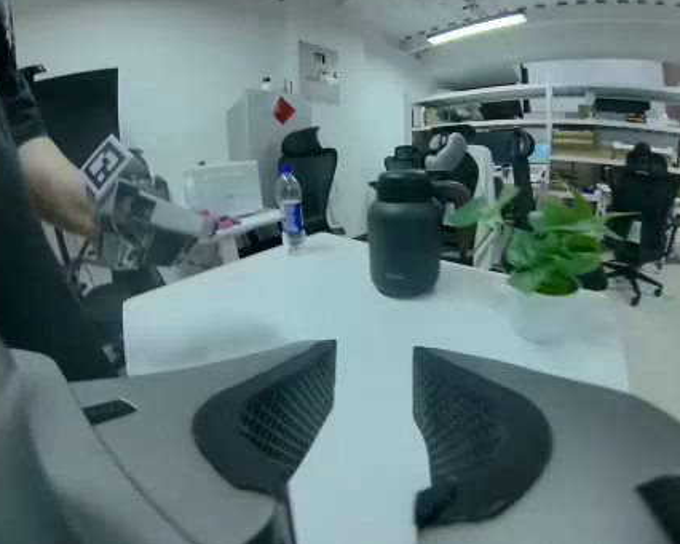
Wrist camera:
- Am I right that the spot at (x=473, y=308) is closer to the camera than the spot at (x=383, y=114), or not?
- yep
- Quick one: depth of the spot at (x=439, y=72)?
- 292cm
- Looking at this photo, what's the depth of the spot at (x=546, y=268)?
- 21cm
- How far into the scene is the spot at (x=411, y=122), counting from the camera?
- 306cm
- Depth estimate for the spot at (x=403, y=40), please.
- 256cm
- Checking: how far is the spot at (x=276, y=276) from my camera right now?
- 56cm
